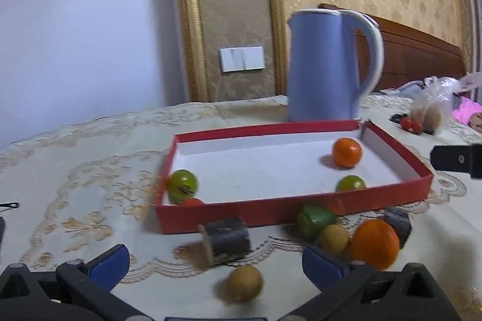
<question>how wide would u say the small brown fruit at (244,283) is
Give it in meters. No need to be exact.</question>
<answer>around 0.03 m</answer>
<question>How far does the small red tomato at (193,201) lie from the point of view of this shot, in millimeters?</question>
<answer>around 252 mm</answer>
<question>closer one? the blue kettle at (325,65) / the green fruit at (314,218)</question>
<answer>the green fruit</answer>
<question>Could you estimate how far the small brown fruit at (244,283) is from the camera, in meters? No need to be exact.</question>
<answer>around 0.17 m</answer>
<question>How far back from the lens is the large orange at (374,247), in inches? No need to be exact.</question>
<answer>around 7 in</answer>
